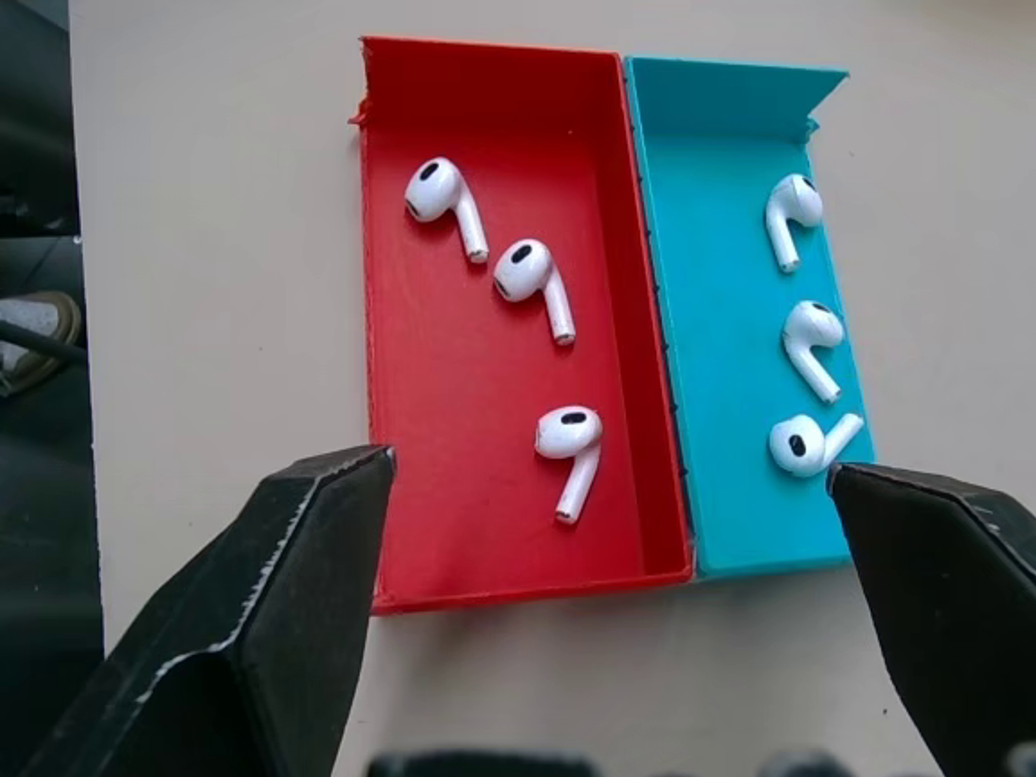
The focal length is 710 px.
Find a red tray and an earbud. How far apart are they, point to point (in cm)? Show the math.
Red tray: at (464, 364), depth ≈ 19.7 cm
Earbud: at (437, 189), depth ≈ 19.7 cm
Offset in the image plane ≈ 4.9 cm
Depth offset = 19.7 - 19.7 = 0.0 cm
Straight-line distance = √(offset in the image plane² + depth offset²) = √(4.9² + 0.0²) = 4.9 cm
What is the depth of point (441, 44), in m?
0.188
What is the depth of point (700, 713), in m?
0.184
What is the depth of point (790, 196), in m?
0.224
